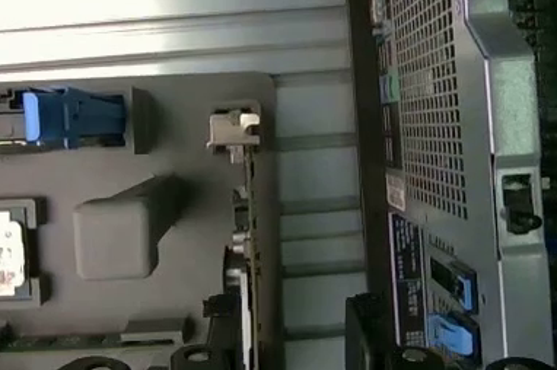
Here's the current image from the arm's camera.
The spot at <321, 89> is 0.0in above the table.
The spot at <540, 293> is 6.5in above the table.
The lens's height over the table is 14.0in.
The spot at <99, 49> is 0.0in above the table.
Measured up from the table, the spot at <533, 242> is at 6.5in.
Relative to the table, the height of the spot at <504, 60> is 6.6in.
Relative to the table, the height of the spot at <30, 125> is 6.4in.
